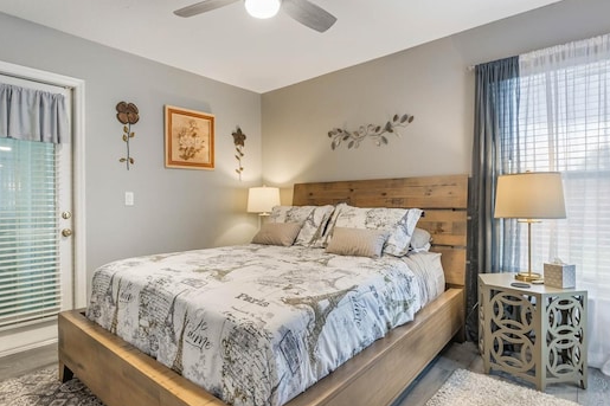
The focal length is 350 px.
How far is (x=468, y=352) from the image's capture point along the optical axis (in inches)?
104

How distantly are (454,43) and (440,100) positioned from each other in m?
0.45

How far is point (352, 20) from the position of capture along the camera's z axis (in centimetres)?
272

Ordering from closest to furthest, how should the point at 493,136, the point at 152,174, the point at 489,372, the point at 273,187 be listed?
the point at 489,372
the point at 493,136
the point at 152,174
the point at 273,187

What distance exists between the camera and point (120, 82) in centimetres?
309

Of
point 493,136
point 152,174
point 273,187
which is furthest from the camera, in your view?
point 273,187

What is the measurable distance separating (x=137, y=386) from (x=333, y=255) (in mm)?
1554

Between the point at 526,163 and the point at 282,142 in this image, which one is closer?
the point at 526,163

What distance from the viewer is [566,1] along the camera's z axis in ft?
8.38

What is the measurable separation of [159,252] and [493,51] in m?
3.37

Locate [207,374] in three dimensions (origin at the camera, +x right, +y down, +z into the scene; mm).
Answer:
(-367, 646, 1264)

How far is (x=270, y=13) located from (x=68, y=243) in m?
2.42

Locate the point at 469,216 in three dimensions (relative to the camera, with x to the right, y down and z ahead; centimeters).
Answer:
(132, 11, 292)

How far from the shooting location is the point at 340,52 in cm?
329

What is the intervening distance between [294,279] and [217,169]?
2.48 metres

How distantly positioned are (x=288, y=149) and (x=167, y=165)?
55.6 inches

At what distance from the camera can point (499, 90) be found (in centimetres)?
276

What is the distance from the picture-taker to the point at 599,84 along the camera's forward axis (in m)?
2.41

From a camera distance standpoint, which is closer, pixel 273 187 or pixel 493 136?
pixel 493 136

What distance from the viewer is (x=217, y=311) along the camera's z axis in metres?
1.32

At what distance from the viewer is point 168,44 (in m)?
3.02

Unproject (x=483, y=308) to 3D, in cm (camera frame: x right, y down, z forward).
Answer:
(118, 70, 238)
